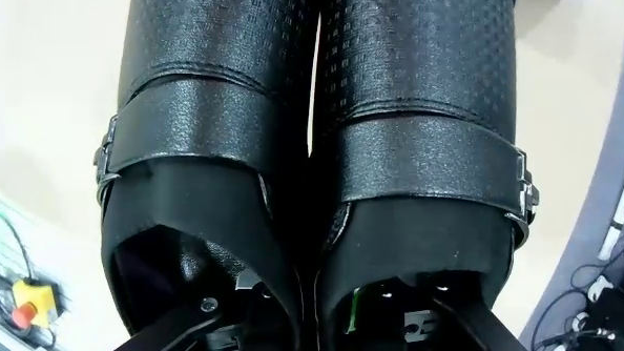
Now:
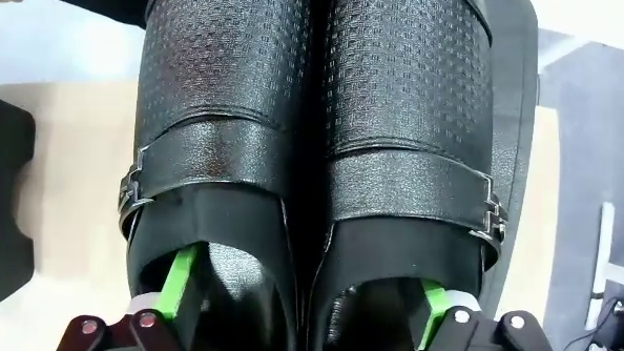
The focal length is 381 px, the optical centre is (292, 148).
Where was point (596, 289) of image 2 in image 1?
[616, 219]
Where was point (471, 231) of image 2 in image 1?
on the gripper
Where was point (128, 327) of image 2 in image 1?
on the gripper
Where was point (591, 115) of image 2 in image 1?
out of view
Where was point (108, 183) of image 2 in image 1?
out of view
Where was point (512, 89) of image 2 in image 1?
out of view
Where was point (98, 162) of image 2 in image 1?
out of view
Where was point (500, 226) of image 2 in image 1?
on the gripper
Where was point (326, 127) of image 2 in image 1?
moved
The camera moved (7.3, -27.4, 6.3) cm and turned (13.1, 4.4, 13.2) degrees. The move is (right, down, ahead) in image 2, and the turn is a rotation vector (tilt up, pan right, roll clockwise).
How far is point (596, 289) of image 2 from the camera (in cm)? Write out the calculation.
Match in image 1: (616, 219)
Lens distortion: too large to triangulate
Depth ≈ 95.3 cm
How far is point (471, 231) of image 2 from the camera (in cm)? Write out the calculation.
Match in image 1: it moves with the camera, so can't triangulate
Depth ≈ 10.1 cm
